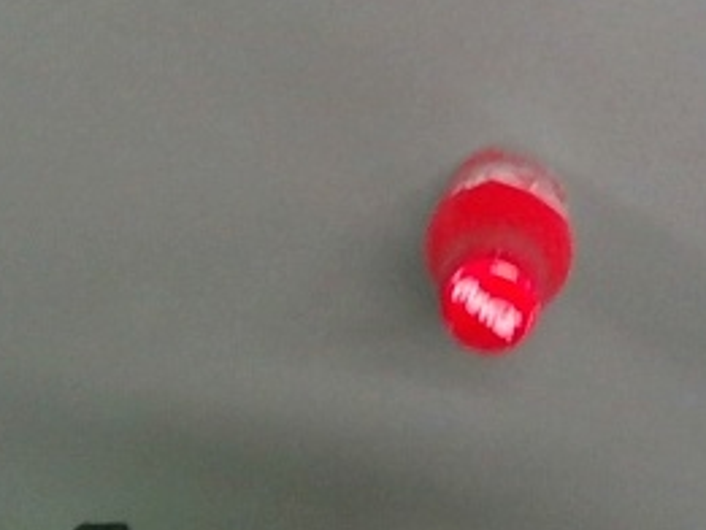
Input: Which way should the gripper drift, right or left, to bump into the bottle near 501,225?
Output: right
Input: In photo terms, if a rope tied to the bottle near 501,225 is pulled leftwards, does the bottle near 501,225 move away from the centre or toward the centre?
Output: toward the centre
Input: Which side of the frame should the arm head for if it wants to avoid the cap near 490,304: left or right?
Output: left
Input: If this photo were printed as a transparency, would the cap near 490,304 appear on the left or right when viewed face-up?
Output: right
